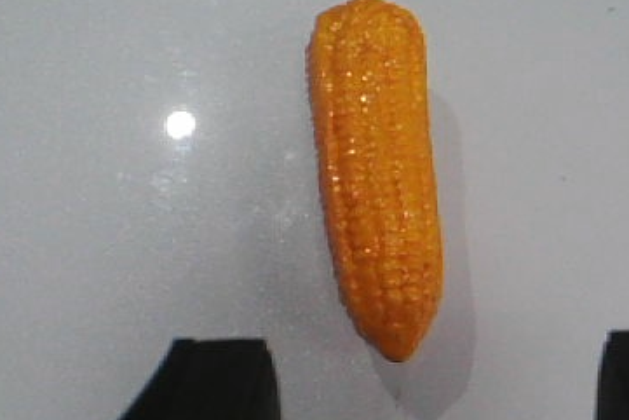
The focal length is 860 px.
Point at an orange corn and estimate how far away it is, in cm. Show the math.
Pixel: (375, 173)
Edges: (319, 184), (437, 173)
Apparent size = √((437 - 319)² + (184 - 173)²) = 119 px
Actual size ≈ 4.1 cm
Depth = focal length × actual size / apparent size = 860 × 4.1 / 119 = 29.6 cm
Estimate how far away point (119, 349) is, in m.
0.306
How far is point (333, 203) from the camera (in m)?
0.293
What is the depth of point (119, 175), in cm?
33.5
